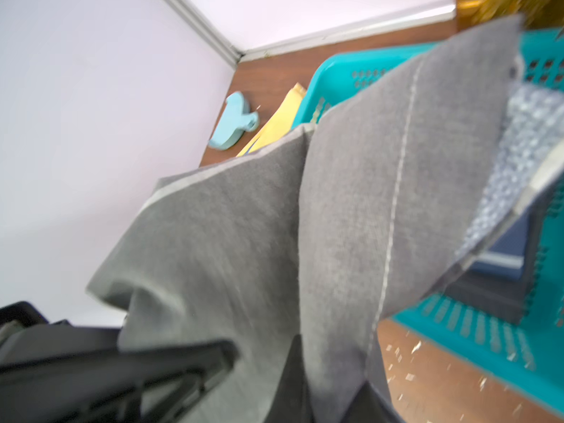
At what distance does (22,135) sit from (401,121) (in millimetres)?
634

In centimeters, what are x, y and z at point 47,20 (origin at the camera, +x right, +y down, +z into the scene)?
(-40.0, -30.6, 45.7)

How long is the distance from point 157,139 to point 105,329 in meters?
0.585

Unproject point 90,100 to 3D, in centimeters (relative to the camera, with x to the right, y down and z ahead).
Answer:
(-37.5, -20.5, 51.7)

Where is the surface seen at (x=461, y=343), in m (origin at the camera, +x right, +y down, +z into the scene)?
(0.137, 0.094, 0.169)

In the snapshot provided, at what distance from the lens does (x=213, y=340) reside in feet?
0.376

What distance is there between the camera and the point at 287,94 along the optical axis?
51.7 centimetres

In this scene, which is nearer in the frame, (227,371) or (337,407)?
(337,407)

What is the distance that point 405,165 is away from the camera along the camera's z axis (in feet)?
0.190

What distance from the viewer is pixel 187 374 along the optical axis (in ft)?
0.361

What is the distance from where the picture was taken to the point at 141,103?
0.574m

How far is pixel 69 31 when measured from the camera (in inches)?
18.75

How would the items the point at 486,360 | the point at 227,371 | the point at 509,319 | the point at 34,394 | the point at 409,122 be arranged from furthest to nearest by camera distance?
the point at 509,319, the point at 486,360, the point at 227,371, the point at 34,394, the point at 409,122

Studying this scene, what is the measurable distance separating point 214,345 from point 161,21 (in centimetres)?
68.1

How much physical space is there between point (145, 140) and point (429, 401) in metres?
0.686

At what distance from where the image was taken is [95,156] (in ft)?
1.771

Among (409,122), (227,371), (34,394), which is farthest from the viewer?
(227,371)

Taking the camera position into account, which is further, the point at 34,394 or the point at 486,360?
the point at 486,360

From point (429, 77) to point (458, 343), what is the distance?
0.196m

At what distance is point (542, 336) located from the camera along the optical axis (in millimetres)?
196

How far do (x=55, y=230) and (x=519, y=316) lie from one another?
74.6 centimetres

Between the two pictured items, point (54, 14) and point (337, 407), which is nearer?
point (337, 407)

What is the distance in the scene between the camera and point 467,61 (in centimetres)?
5.2
